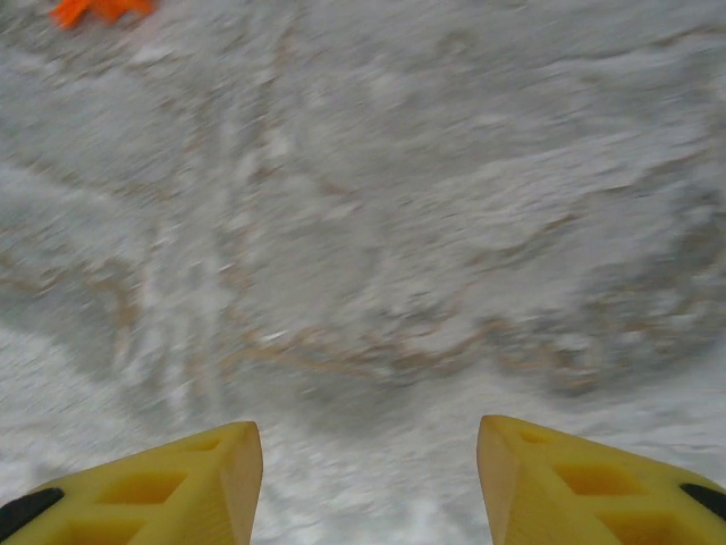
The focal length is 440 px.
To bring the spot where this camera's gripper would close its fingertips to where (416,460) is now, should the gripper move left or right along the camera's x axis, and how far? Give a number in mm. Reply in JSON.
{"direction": "right", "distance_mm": 19}

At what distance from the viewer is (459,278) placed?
178mm

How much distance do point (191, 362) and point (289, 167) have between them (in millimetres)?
90

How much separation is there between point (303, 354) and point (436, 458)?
0.217ft

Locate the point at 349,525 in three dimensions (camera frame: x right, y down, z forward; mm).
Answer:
(-6, 98, 172)

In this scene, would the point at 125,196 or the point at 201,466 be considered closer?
the point at 201,466

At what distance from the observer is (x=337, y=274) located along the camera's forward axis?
18.1 centimetres

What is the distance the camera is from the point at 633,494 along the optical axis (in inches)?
2.46

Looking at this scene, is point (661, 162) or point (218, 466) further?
point (661, 162)

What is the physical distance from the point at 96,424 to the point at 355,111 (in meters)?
0.168

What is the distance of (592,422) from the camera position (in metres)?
0.171

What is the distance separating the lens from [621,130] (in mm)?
180

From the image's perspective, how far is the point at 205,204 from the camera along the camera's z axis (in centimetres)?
18.6

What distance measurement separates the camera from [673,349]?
17.2cm

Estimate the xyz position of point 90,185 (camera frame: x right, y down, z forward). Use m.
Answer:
(-0.119, -0.038, 0.190)

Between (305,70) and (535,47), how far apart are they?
9.8 cm

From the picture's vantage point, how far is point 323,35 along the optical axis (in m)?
0.191

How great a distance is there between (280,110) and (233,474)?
153 millimetres

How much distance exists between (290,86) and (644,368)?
0.184 m

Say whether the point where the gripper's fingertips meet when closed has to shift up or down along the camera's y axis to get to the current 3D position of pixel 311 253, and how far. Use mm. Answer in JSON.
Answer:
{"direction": "up", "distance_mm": 43}

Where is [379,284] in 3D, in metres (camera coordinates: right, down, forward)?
(0.006, 0.005, 0.180)

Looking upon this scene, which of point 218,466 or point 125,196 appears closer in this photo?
point 218,466

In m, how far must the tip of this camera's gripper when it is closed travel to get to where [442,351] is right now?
0.088

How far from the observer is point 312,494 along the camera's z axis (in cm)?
17.4

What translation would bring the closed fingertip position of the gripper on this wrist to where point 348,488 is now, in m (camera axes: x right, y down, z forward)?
(-0.007, 0.049, 0.080)
